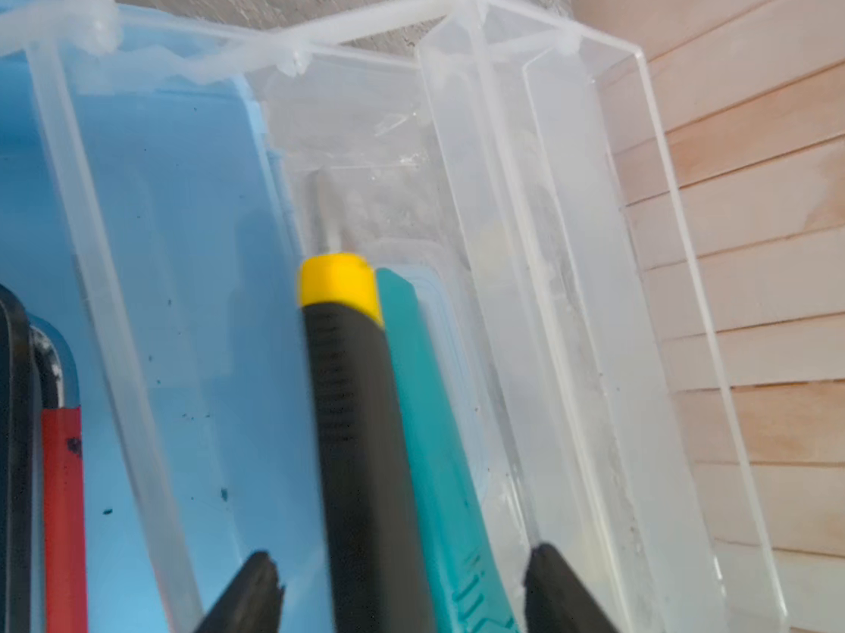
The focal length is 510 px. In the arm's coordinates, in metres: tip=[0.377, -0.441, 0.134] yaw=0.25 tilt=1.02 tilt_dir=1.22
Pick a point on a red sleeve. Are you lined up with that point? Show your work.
Red sleeve: pixel (66, 527)
Going straight down, the gripper lands at: (167, 528)
Gap right in the picture ≈ -0.032 m
Gap up in the picture ≈ 0.004 m
Picture right, in the arm's axes = (cos(yaw), sin(yaw)) = (cos(0.25), sin(0.25)) = (0.969, 0.247)
Picture up, in the arm's axes = (-sin(yaw), cos(yaw)) = (-0.247, 0.969)
Move = gap right × picture right + gap up × picture up = -0.032 × (0.969, 0.247) + 0.004 × (-0.247, 0.969) = (-0.032, -0.004) m
New position = tip + move = (0.377, -0.441) + (-0.032, -0.004) = (0.345, -0.445) m
Length of the move = √((-0.032)² + (-0.004)²) = 0.032 m
Lined up (within 0.02 m)? 0.032 ≥ 0.02, so no
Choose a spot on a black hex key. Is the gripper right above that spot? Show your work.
Black hex key: pixel (3, 408)
Going straight down, the gripper lands at: (167, 528)
Gap right in the picture ≈ -0.053 m
Gap up in the picture ≈ 0.034 m
Picture right, in the arm's axes = (cos(yaw), sin(yaw)) = (cos(0.25), sin(0.25)) = (0.969, 0.247)
Picture up, in the arm's axes = (-sin(yaw), cos(yaw)) = (-0.247, 0.969)
Move = gap right × picture right + gap up × picture up = -0.053 × (0.969, 0.247) + 0.034 × (-0.247, 0.969) = (-0.060, 0.020) m
New position = tip + move = (0.377, -0.441) + (-0.060, 0.020) = (0.317, -0.421) m
Length of the move = √((-0.060)² + 0.020²) = 0.063 m
Lined up (within 0.02 m)? 0.063 ≥ 0.02, so no
